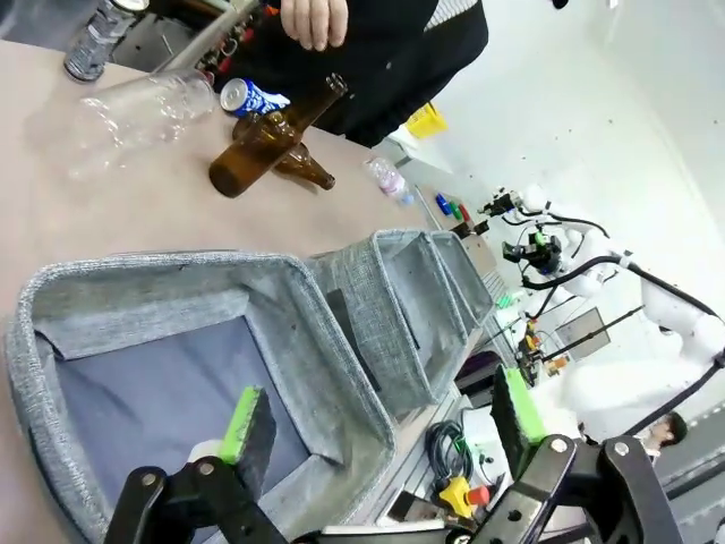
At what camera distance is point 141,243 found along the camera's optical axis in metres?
0.33

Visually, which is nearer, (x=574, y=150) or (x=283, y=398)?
(x=283, y=398)

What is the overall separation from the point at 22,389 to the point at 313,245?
45.6 cm

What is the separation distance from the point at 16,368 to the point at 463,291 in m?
1.00

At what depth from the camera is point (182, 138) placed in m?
0.45

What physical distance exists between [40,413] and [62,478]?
0.04 metres

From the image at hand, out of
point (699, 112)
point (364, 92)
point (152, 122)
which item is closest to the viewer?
point (152, 122)

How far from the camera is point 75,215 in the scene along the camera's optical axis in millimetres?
282

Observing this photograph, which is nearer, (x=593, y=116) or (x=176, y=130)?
(x=176, y=130)

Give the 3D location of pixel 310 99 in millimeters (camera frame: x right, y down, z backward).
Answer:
(-57, -191, -409)

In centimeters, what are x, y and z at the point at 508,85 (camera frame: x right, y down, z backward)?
(114.7, -153.4, -289.2)

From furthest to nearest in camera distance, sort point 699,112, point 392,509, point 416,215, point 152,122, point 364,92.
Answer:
point 699,112
point 416,215
point 364,92
point 392,509
point 152,122

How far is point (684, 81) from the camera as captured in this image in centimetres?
208.8

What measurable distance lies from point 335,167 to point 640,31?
295.1 centimetres

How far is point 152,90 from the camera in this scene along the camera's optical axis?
437mm

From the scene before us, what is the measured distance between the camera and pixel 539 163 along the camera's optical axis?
2939mm

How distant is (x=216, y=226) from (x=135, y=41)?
1.92 m

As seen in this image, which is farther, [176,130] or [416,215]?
[416,215]

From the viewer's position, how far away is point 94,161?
32.0cm

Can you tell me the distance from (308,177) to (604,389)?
0.74 metres

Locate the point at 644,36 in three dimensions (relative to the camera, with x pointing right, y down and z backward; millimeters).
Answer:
(2072, -1786, -2140)

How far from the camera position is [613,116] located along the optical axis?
254.0cm

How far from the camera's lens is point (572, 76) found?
261.9 cm
